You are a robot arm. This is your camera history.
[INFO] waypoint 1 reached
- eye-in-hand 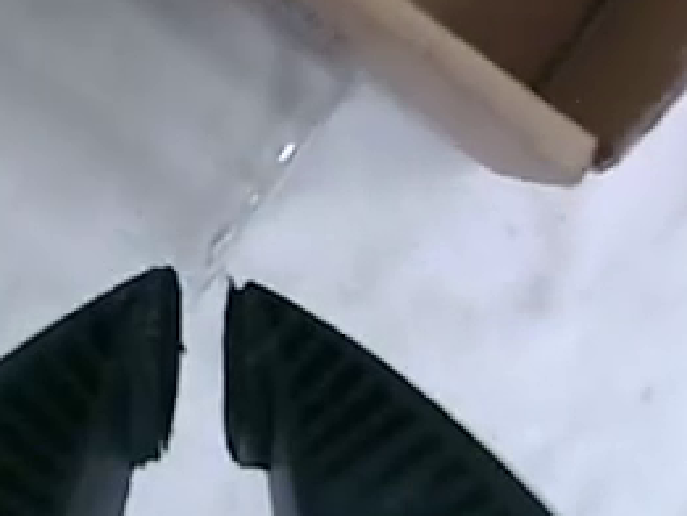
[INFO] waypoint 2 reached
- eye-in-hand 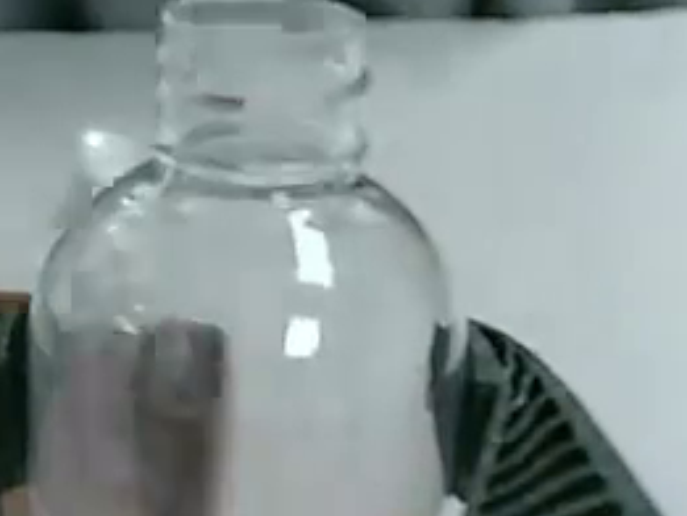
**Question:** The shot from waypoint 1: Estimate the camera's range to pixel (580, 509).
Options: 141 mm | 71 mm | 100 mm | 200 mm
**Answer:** 200 mm

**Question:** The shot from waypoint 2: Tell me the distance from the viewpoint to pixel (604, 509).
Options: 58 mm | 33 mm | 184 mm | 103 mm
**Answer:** 103 mm

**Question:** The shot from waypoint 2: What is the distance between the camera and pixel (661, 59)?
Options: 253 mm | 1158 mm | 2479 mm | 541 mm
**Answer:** 541 mm

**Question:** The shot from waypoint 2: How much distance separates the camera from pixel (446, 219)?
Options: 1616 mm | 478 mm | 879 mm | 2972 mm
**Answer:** 478 mm

